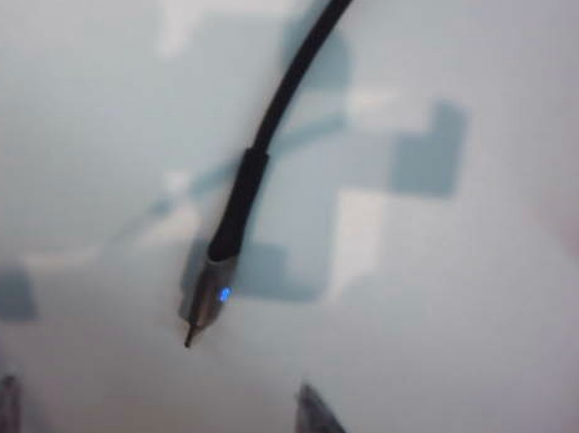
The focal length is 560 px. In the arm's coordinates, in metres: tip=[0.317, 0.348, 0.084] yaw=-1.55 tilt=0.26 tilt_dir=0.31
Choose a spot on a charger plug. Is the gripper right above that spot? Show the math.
Charger plug: pixel (209, 297)
Where the gripper would land: (191, 261)
Gap right in the picture ≈ 0.005 m
Gap up in the picture ≈ -0.008 m
Picture right, in the arm's axes = (cos(yaw), sin(yaw)) = (cos(-1.55), sin(-1.55)) = (0.021, -1.000)
Picture up, in the arm's axes = (-sin(yaw), cos(yaw)) = (1.000, 0.021)
Move = gap right × picture right + gap up × picture up = 0.005 × (0.021, -1.000) + (-0.008) × (1.000, 0.021) = (-0.008, -0.005) m
Target = tip + move = (0.317, 0.348) + (-0.008, -0.005) = (0.309, 0.343) m
Length of the move = √((-0.008)² + (-0.005)²) = 0.009 m
Lined up (within 0.02 m)? 0.009 < 0.02, so yes
